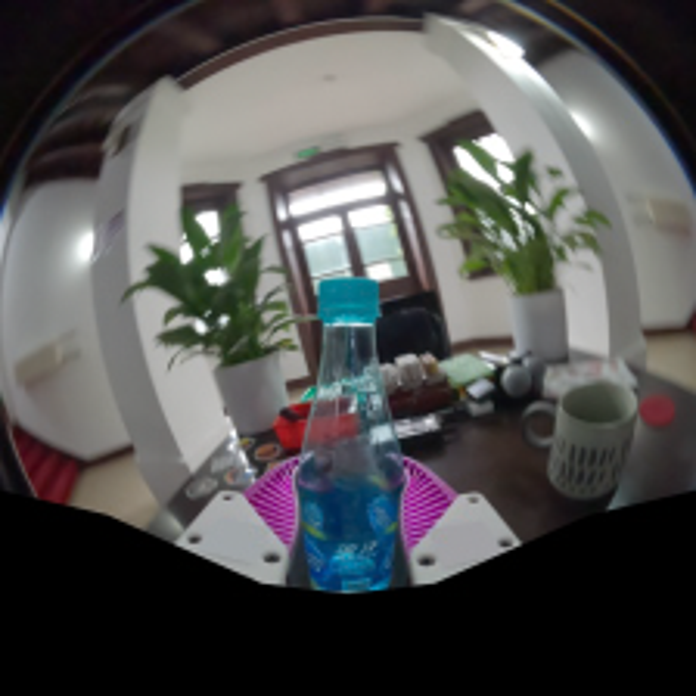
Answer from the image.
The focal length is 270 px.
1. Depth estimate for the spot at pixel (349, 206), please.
roughly 3.39 m
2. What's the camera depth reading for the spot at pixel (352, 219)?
roughly 3.43 m
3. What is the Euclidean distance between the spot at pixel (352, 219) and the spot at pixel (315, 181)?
roughly 0.81 m
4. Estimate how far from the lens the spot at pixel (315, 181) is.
roughly 3.33 m
